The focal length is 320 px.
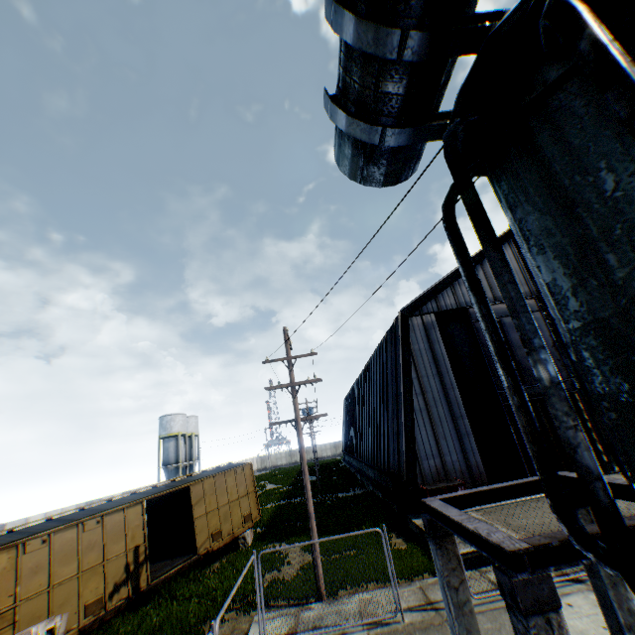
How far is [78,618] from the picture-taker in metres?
10.5

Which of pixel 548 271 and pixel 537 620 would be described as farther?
pixel 537 620

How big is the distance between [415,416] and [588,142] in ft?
60.8

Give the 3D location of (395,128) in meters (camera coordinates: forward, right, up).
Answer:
(2.17, 0.53, 1.29)

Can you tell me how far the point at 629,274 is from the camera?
4.24 feet

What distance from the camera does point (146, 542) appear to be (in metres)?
13.2

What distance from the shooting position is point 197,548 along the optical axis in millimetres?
15125

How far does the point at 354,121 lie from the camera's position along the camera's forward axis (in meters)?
2.21

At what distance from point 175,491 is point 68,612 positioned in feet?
28.5

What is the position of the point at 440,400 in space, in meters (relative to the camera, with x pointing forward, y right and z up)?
(18.55, 7.16, -4.84)

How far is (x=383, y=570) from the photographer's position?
1167 centimetres

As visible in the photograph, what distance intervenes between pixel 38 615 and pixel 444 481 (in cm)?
1663

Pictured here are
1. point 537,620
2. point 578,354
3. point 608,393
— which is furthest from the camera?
point 537,620

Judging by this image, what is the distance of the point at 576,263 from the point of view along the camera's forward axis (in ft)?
4.91

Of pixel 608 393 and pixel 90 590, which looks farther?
pixel 90 590

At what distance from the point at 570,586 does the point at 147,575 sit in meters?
14.7

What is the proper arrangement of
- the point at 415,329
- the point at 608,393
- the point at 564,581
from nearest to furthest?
the point at 608,393 → the point at 564,581 → the point at 415,329

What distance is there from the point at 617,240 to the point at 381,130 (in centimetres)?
153

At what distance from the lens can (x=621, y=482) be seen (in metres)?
3.94

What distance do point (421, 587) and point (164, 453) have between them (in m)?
49.9

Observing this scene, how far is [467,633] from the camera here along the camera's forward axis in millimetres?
4133

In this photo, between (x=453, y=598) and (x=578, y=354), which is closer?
(x=578, y=354)

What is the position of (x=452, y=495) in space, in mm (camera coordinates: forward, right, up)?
(4809, 2051, -2697)
